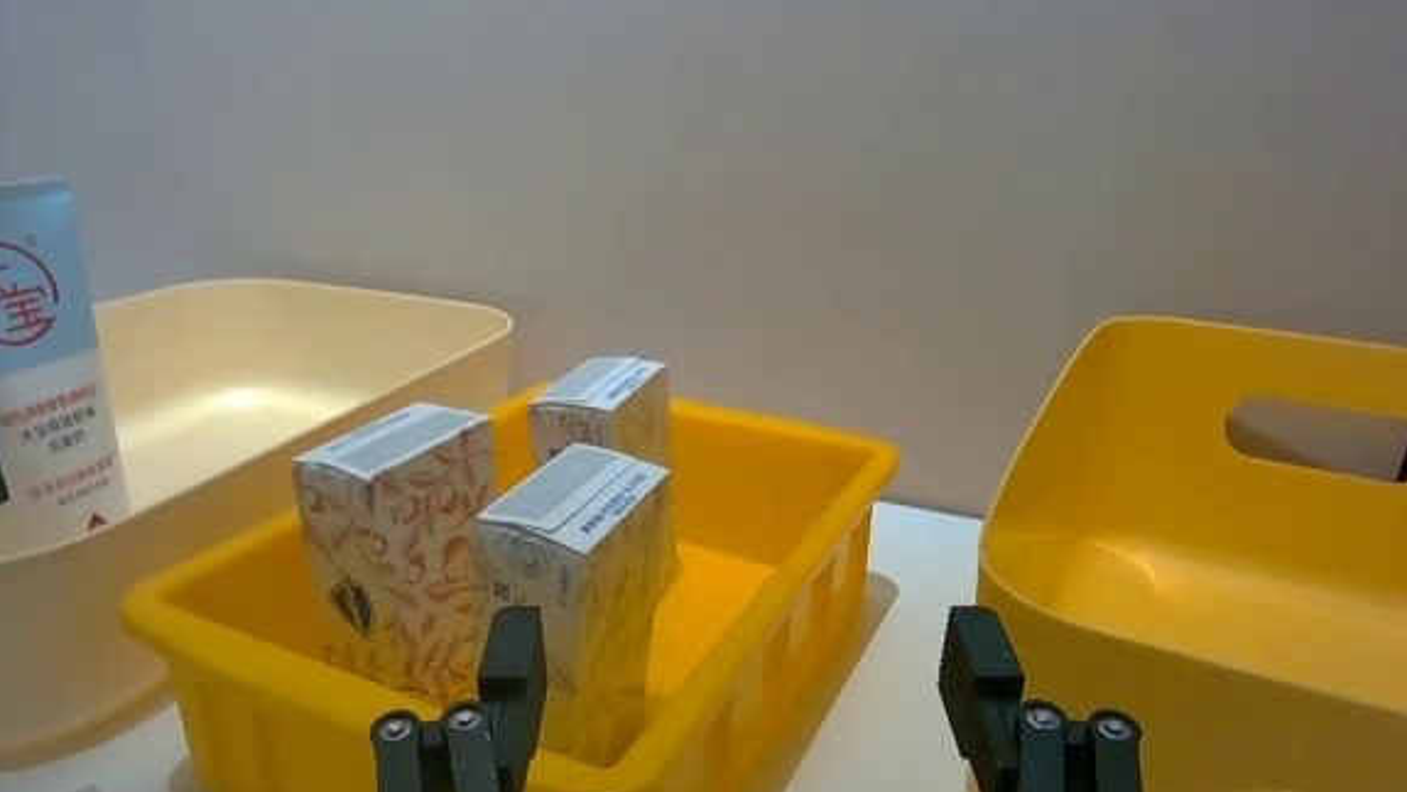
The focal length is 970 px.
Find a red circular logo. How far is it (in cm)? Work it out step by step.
Pixel: (6, 288)
Endpoints: (7, 243), (7, 344)
Apparent span = 344 - 243 = 101 px
Actual span ≈ 4.5 cm
Distance from the camera = focal length × actual span / apparent span = 970 × 4.5 / 101 = 43.2 cm
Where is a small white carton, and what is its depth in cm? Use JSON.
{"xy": [577, 543], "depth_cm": 25.8}
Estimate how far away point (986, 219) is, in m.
0.457
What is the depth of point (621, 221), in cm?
53.1
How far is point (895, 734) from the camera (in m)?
0.348
